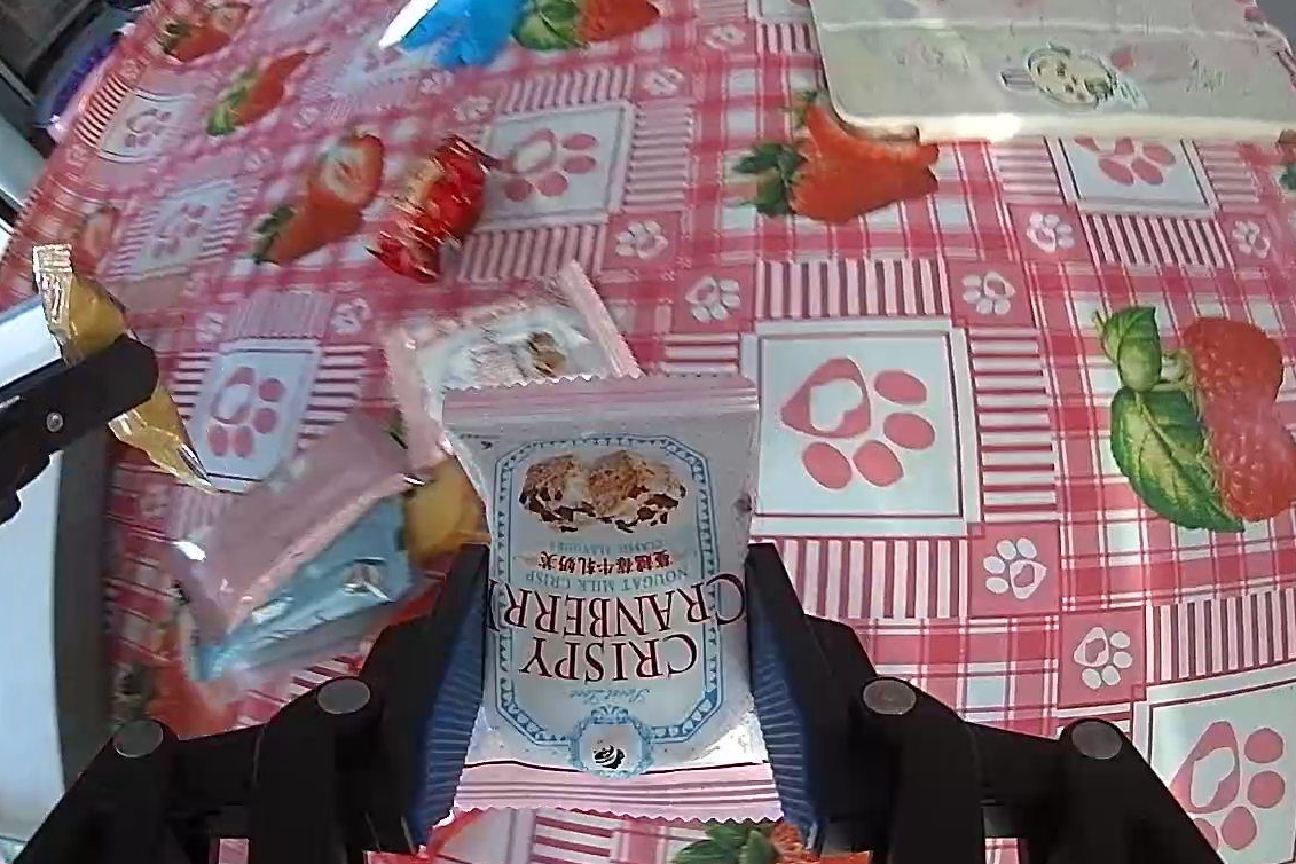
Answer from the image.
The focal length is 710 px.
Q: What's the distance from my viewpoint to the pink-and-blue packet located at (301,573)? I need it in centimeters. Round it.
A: About 20 cm.
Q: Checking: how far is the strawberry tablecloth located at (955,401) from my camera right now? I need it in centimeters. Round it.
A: Somewhere near 20 cm.
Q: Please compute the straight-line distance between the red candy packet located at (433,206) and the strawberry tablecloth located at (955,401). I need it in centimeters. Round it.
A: ~20 cm
